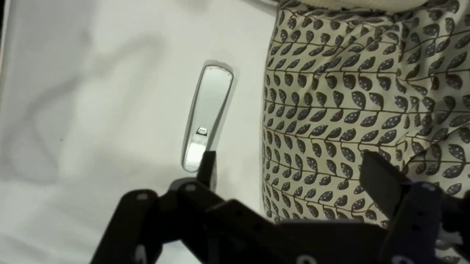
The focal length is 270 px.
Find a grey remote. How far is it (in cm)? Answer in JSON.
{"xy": [207, 113], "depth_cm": 41.3}
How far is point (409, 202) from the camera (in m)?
0.10
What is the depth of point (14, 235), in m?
0.42
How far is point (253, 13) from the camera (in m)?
0.40
